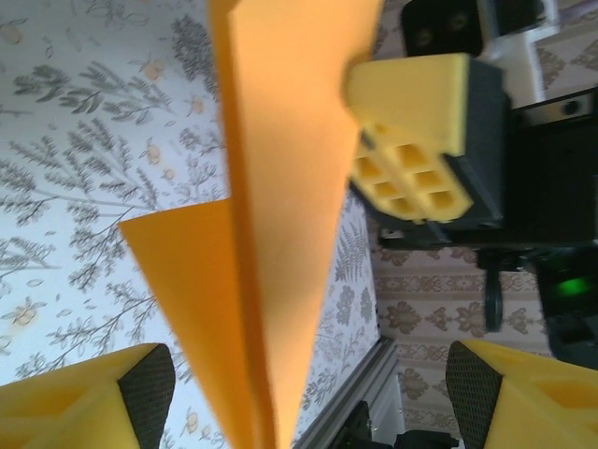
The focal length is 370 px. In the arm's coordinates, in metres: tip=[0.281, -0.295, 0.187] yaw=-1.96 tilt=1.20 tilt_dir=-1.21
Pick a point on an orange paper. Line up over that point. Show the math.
Orange paper: pixel (263, 313)
Spot straight below the gripper: (274, 356)
Gap right in the picture ≈ -0.009 m
Gap up in the picture ≈ 0.011 m
Picture right, in the arm's axes = (cos(yaw), sin(yaw)) = (cos(-1.96), sin(-1.96)) = (-0.379, -0.925)
Picture up, in the arm's axes = (-sin(yaw), cos(yaw)) = (0.925, -0.379)
Move = gap right × picture right + gap up × picture up = -0.009 × (-0.379, -0.925) + 0.011 × (0.925, -0.379) = (0.014, 0.004) m
Goal = tip + move = (0.281, -0.295) + (0.014, 0.004) = (0.295, -0.291) m
Distance to move = √(0.014² + 0.004²) = 0.015 m
Already lined up (within 0.02 m)? 0.015 < 0.02, so yes
